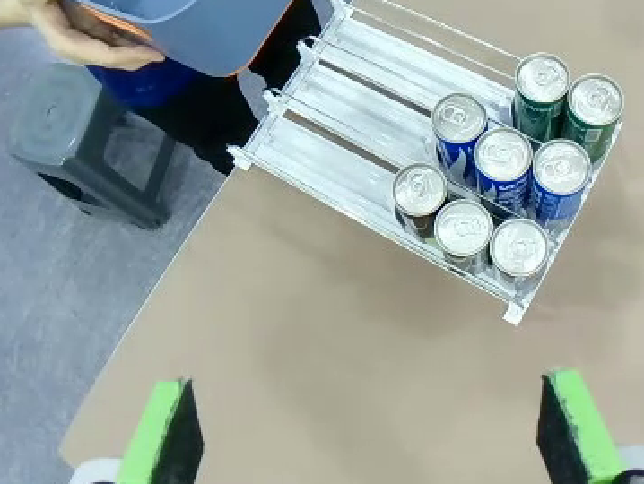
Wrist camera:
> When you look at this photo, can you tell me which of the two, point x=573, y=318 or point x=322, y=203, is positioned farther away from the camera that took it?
Point x=322, y=203.
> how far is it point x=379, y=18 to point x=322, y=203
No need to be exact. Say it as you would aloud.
Twenty-five centimetres.
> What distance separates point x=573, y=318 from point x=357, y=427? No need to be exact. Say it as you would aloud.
Twenty-five centimetres.
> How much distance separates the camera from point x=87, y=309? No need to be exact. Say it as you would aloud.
One hundred eighty centimetres.
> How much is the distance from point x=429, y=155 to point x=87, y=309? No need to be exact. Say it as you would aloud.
One hundred thirty-nine centimetres.
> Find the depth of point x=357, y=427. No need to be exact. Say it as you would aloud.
Sixty-seven centimetres.
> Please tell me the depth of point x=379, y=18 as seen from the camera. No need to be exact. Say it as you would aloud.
Seventy-seven centimetres.
